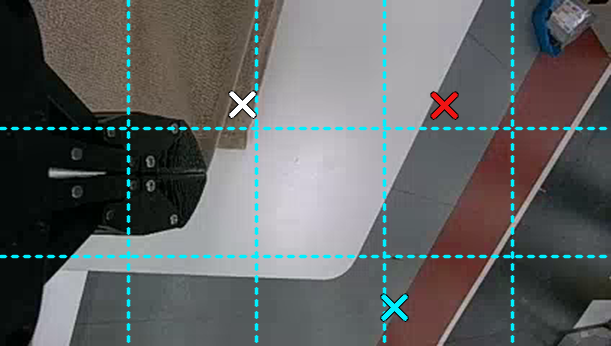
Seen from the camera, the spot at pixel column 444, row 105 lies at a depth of 155.8 centimetres.
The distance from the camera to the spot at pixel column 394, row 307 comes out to 211.9 centimetres.
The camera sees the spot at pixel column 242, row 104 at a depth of 29.1 centimetres.
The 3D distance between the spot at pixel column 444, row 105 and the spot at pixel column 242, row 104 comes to 148.8 centimetres.
